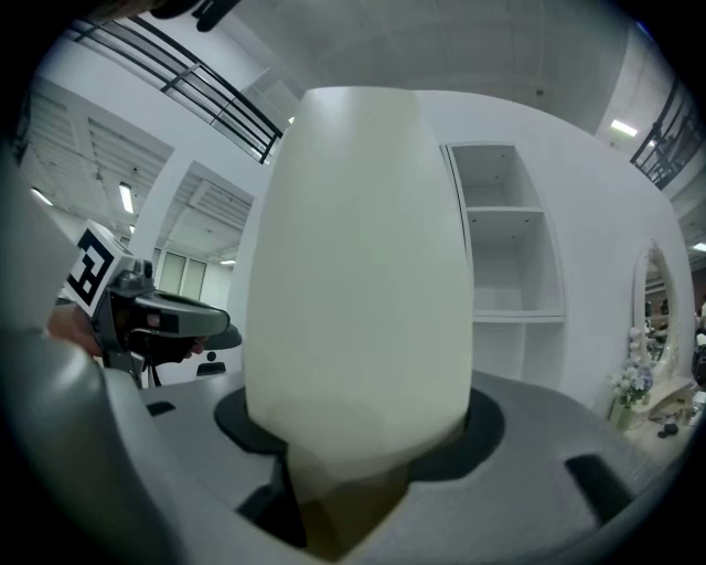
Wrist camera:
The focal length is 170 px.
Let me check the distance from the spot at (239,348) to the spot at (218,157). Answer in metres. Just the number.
1.96

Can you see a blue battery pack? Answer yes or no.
no

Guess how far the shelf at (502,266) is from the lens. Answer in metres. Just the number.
0.53

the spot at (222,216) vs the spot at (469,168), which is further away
spot at (222,216)

